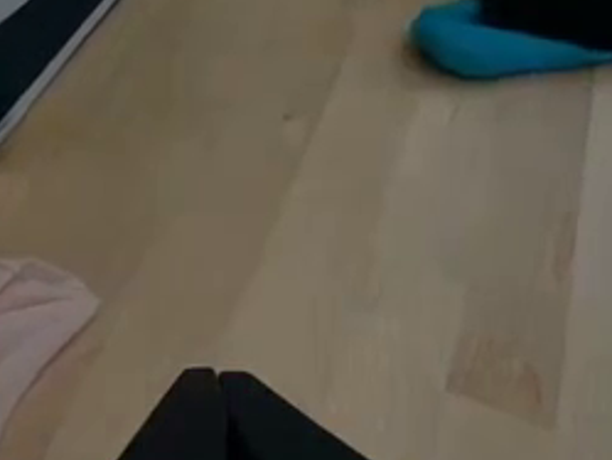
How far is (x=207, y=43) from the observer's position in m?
0.432

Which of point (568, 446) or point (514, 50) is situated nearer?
point (568, 446)

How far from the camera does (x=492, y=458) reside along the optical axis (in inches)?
12.27

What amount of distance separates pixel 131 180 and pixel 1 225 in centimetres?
6.3

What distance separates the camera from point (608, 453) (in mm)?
325

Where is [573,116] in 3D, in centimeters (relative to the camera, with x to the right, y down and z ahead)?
(13.7, -5.9, 45.6)

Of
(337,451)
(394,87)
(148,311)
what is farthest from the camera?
(394,87)

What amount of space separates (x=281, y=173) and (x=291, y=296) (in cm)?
7.1

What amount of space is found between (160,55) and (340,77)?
9.5 centimetres

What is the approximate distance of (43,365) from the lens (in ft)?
0.923

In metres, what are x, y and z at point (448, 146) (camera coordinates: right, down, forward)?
(0.068, -0.041, 0.419)

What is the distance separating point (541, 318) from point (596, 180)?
98 millimetres

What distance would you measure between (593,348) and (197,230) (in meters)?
0.173

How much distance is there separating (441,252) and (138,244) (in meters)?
0.135

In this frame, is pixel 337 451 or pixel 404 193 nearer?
pixel 337 451

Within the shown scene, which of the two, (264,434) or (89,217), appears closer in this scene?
(264,434)

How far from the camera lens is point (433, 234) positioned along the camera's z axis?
1.240 feet

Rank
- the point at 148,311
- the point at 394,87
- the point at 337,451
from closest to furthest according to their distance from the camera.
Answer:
the point at 337,451 < the point at 148,311 < the point at 394,87

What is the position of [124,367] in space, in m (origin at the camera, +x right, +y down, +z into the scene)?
(-0.069, 0.053, 0.296)

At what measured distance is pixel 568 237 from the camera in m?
0.396

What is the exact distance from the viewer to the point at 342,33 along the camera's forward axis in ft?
1.518

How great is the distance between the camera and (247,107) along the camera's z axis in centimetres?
40.7

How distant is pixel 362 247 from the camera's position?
0.364 m
